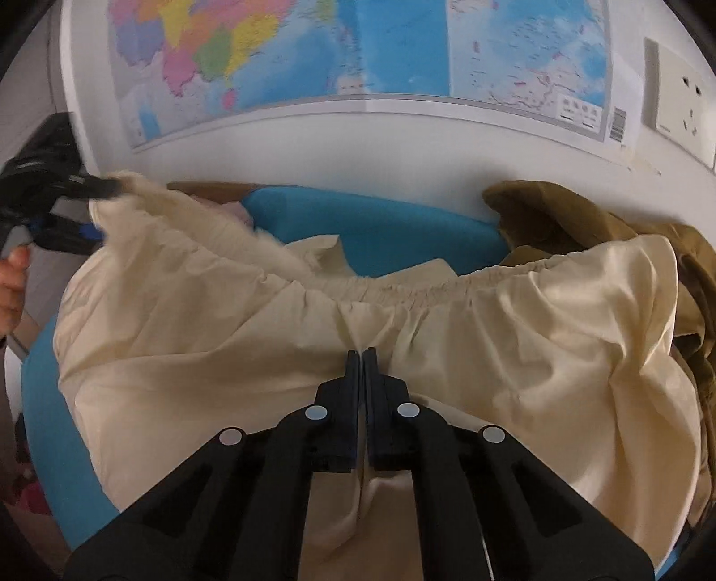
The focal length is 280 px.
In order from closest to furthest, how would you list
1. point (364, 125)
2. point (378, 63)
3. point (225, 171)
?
1. point (378, 63)
2. point (364, 125)
3. point (225, 171)

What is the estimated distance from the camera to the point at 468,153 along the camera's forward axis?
0.613 feet

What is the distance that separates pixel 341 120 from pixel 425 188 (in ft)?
0.335

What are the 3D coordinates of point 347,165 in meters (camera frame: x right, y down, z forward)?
(-0.010, -0.127, 0.248)

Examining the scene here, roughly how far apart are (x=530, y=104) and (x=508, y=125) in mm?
27

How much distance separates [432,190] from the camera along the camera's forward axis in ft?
0.735

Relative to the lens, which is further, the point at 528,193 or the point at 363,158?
the point at 363,158

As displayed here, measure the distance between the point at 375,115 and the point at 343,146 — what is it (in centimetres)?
4.8

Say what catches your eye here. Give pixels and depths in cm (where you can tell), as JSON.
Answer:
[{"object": "white wall", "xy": [358, 148], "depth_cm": 23.0}, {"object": "olive-brown garment", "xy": [582, 215]}, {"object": "map", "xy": [313, 53]}, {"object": "blue worktop", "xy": [372, 223], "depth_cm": 25.9}]

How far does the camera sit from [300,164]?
273 mm

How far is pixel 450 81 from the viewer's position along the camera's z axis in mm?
152

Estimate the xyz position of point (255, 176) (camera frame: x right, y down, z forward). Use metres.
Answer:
(-0.132, -0.154, 0.315)

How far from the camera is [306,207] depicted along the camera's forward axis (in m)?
0.293

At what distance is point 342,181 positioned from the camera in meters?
0.263

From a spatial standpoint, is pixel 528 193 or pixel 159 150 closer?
pixel 528 193

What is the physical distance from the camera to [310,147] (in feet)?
0.828

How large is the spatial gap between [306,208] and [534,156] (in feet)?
0.777

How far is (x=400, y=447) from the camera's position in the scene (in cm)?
6.4
